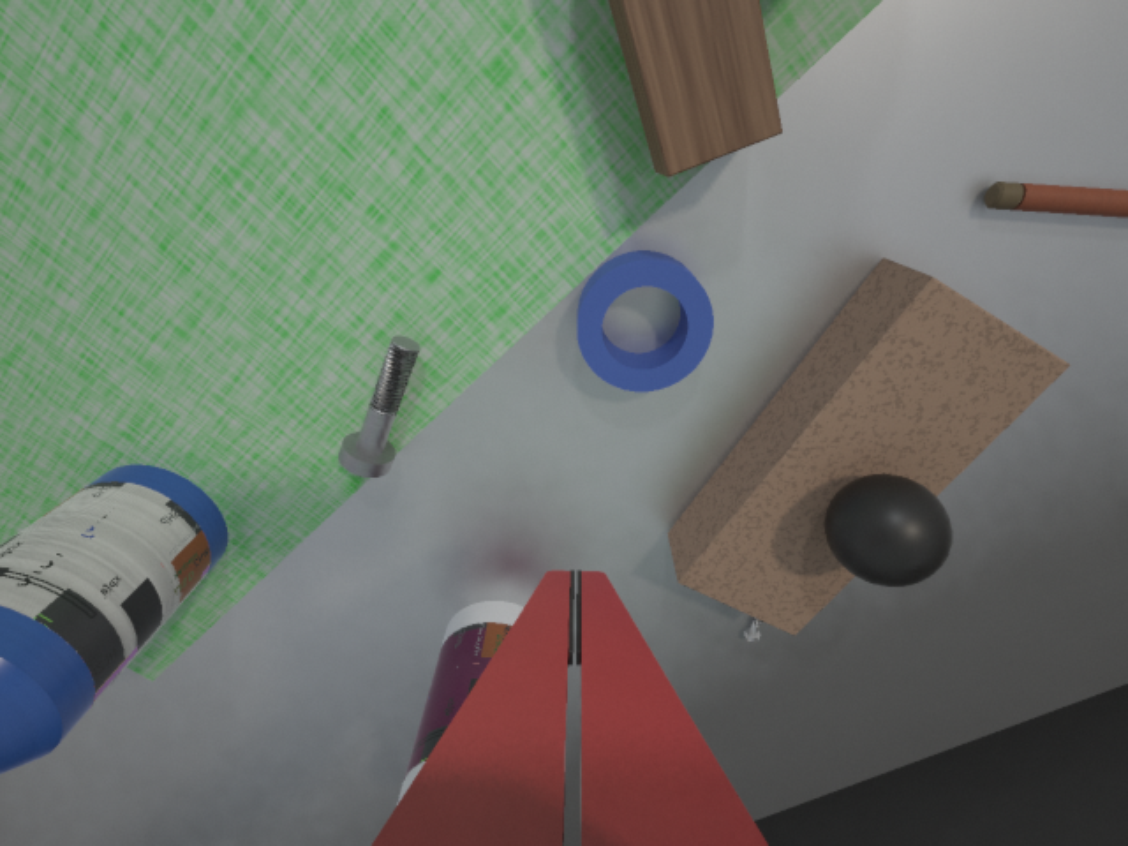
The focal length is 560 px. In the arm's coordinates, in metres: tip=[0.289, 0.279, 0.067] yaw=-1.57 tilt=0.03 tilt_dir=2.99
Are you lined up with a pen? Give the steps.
Pen: at (1056, 200)
Where the gripper would land: (579, 385)
Error right in the picture ≈ 0.163 m
Error up in the picture ≈ 0.076 m
Picture right, in the arm's axes = (cos(yaw), sin(yaw)) = (cos(-1.57), sin(-1.57)) = (0.001, -1.000)
Picture up, in the arm's axes = (-sin(yaw), cos(yaw)) = (1.000, 0.001)
Move = error right · picture right + error up · picture up = 0.163 · (0.001, -1.000) + 0.076 · (1.000, 0.001) = (0.076, -0.163) m
New position = tip + move = (0.289, 0.279) + (0.076, -0.163) = (0.365, 0.116) m
Distance to move = √(0.076² + (-0.163)²) = 0.180 m
Lined up (within 0.02 m)? 0.180 ≥ 0.02, so no
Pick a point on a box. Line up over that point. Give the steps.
Box: at (846, 422)
Where the gripper would land: (579, 385)
Error right in the picture ≈ 0.097 m
Error up in the picture ≈ 0.002 m
Picture right, in the arm's axes = (cos(yaw), sin(yaw)) = (cos(-1.57), sin(-1.57)) = (0.001, -1.000)
Picture up, in the arm's axes = (-sin(yaw), cos(yaw)) = (1.000, 0.001)
Move = error right · picture right + error up · picture up = 0.097 · (0.001, -1.000) + 0.002 · (1.000, 0.001) = (0.002, -0.097) m
New position = tip + move = (0.289, 0.279) + (0.002, -0.097) = (0.291, 0.182) m
Distance to move = √(0.002² + (-0.097)²) = 0.097 m
Lined up already (within 0.02 m)? 0.097 ≥ 0.02, so no
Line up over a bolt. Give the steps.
Bolt: at (381, 415)
Where the gripper would land: (579, 385)
Error right in the picture ≈ -0.081 m
Error up in the picture ≈ -0.008 m
Picture right, in the arm's axes = (cos(yaw), sin(yaw)) = (cos(-1.57), sin(-1.57)) = (0.001, -1.000)
Picture up, in the arm's axes = (-sin(yaw), cos(yaw)) = (1.000, 0.001)
Move = error right · picture right + error up · picture up = -0.081 · (0.001, -1.000) + (-0.008) · (1.000, 0.001) = (-0.008, 0.081) m
New position = tip + move = (0.289, 0.279) + (-0.008, 0.081) = (0.281, 0.360) m
Distance to move = √((-0.008)² + 0.081²) = 0.081 m
Lined up already (within 0.02 m)? 0.081 ≥ 0.02, so no
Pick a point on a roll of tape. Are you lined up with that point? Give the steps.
Roll of tape: at (661, 358)
Where the gripper would land: (579, 385)
Error right in the picture ≈ 0.032 m
Error up in the picture ≈ 0.017 m
Picture right, in the arm's axes = (cos(yaw), sin(yaw)) = (cos(-1.57), sin(-1.57)) = (0.001, -1.000)
Picture up, in the arm's axes = (-sin(yaw), cos(yaw)) = (1.000, 0.001)
Move = error right · picture right + error up · picture up = 0.032 · (0.001, -1.000) + 0.017 · (1.000, 0.001) = (0.017, -0.032) m
New position = tip + move = (0.289, 0.279) + (0.017, -0.032) = (0.306, 0.247) m
Distance to move = √(0.017² + (-0.032)²) = 0.036 m
Lined up (within 0.02 m)? 0.036 ≥ 0.02, so no
